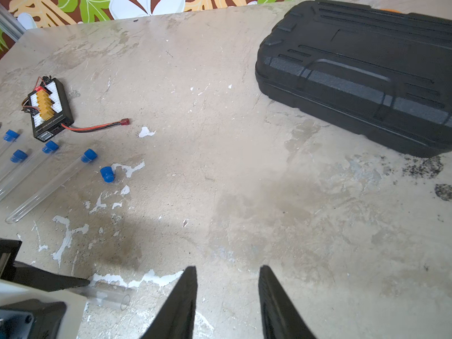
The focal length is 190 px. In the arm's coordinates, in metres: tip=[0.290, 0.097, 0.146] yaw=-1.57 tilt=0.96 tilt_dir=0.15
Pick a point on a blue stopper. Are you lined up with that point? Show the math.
Blue stopper: pixel (107, 173)
Going straight down, the gripper lands at: (250, 276)
Gap right in the image ≈ -0.211 m
Gap up in the image ≈ 0.127 m
Image right, in the arm's axes = (cos(yaw), sin(yaw)) = (cos(-1.57), sin(-1.57)) = (0.001, -1.000)
Image up, in the arm's axes = (-sin(yaw), cos(yaw)) = (1.000, 0.001)
Move = gap right × image right + gap up × image up = -0.211 × (0.001, -1.000) + 0.127 × (1.000, 0.001) = (0.127, 0.211) m
Goal = tip + move = (0.290, 0.097) + (0.127, 0.211) = (0.417, 0.308) m
Length of the move = √(0.127² + 0.211²) = 0.246 m
Lined up (within 0.02 m)? 0.246 ≥ 0.02, so no
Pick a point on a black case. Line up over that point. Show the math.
Black case: pixel (393, 75)
Going straight down, the gripper lands at: (250, 276)
Gap right in the image ≈ 0.164 m
Gap up in the image ≈ 0.176 m
Image right, in the arm's axes = (cos(yaw), sin(yaw)) = (cos(-1.57), sin(-1.57)) = (0.001, -1.000)
Image up, in the arm's axes = (-sin(yaw), cos(yaw)) = (1.000, 0.001)
Move = gap right × image right + gap up × image up = 0.164 × (0.001, -1.000) + 0.176 × (1.000, 0.001) = (0.176, -0.164) m
Goal = tip + move = (0.290, 0.097) + (0.176, -0.164) = (0.466, -0.067) m
Length of the move = √(0.176² + (-0.164)²) = 0.241 m
Lined up already (within 0.02 m)? 0.241 ≥ 0.02, so no
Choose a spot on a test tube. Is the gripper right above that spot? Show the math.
Test tube: pixel (64, 175)
Going straight down, the gripper lands at: (250, 276)
Gap right in the image ≈ -0.307 m
Gap up in the image ≈ 0.135 m
Image right, in the arm's axes = (cos(yaw), sin(yaw)) = (cos(-1.57), sin(-1.57)) = (0.001, -1.000)
Image up, in the arm's axes = (-sin(yaw), cos(yaw)) = (1.000, 0.001)
Move = gap right × image right + gap up × image up = -0.307 × (0.001, -1.000) + 0.135 × (1.000, 0.001) = (0.135, 0.307) m
Goal = tip + move = (0.290, 0.097) + (0.135, 0.307) = (0.425, 0.404) m
Length of the move = √(0.135² + 0.307²) = 0.335 m
Lined up (within 0.02 m)? 0.335 ≥ 0.02, so no
